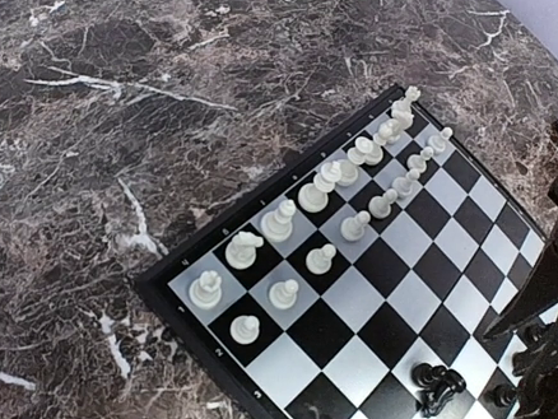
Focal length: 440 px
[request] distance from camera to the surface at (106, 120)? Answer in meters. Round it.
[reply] 0.30
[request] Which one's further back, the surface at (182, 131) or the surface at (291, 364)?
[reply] surface at (182, 131)
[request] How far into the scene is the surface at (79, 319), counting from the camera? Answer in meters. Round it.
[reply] 0.23
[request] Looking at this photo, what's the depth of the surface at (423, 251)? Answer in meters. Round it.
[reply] 0.30
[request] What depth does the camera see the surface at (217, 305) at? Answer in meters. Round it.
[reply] 0.24
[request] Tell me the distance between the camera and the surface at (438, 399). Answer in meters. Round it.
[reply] 0.24
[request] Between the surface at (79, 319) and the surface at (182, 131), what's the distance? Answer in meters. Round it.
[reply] 0.15
